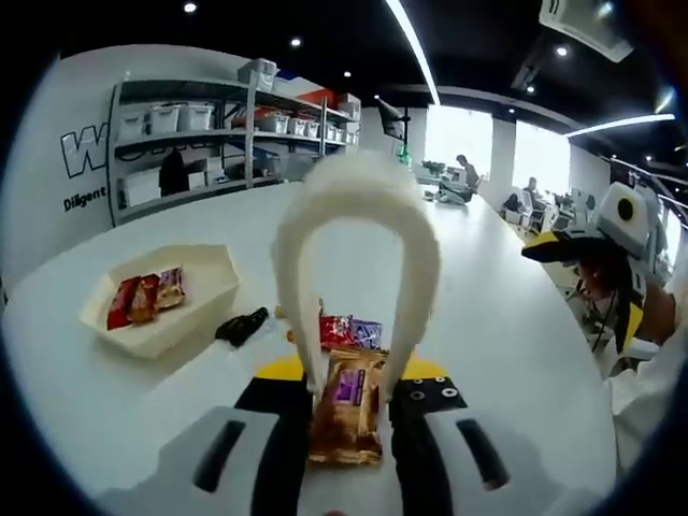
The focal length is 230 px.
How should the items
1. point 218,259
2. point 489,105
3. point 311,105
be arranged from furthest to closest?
1. point 489,105
2. point 311,105
3. point 218,259

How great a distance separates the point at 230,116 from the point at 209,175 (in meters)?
0.972

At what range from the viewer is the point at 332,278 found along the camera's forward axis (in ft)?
0.867

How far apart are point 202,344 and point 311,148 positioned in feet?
13.176

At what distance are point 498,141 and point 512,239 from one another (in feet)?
17.671

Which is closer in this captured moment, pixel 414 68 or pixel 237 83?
pixel 237 83

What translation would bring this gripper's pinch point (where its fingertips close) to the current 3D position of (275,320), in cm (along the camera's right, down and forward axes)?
(-6.1, 0.4, 6.2)

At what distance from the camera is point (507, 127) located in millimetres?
3696

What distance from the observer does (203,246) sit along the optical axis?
0.254 m

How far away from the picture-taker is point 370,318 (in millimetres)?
202

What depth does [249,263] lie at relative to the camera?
0.290 meters

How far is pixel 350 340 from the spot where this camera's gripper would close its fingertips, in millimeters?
38

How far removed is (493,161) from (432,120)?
177.9 cm

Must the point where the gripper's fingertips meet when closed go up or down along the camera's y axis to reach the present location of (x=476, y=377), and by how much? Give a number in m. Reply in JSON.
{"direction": "down", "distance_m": 0.040}

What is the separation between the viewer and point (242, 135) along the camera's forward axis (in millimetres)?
2027

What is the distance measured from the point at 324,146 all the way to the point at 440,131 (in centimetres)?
323.6

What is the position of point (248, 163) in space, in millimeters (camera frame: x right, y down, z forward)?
(-1031, -975, 2030)

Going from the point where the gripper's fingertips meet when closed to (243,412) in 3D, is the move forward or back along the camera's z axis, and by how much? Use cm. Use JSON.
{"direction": "back", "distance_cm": 7.0}

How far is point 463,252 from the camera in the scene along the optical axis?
1.205 feet

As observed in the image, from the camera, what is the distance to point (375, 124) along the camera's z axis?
489.6 centimetres

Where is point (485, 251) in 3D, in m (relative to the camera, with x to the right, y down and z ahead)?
(0.264, -0.015, 0.382)

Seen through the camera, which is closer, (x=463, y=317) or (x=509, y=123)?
(x=463, y=317)

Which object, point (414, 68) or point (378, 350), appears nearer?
point (378, 350)

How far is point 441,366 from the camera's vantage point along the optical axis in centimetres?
14.8

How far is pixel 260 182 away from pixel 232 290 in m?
2.647

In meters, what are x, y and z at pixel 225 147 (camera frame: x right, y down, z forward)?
(-1.519, -1.360, 2.241)

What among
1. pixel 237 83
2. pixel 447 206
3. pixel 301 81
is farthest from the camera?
pixel 301 81
